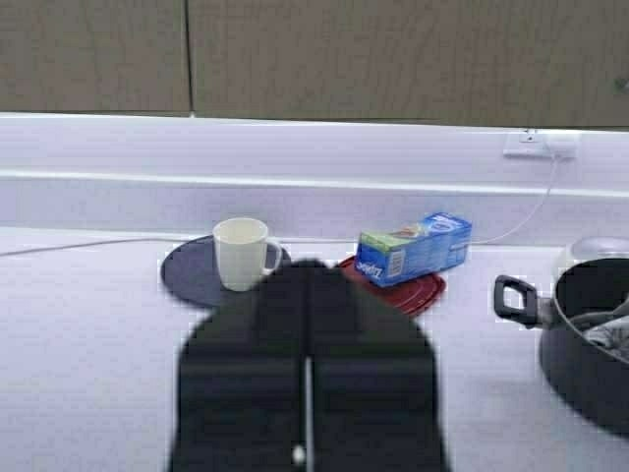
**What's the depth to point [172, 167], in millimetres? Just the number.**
994

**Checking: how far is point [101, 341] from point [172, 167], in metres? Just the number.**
0.305

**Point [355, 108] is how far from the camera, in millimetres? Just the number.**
628

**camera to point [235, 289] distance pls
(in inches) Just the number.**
35.4

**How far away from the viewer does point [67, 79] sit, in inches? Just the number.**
24.8

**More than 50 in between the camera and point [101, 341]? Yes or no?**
No

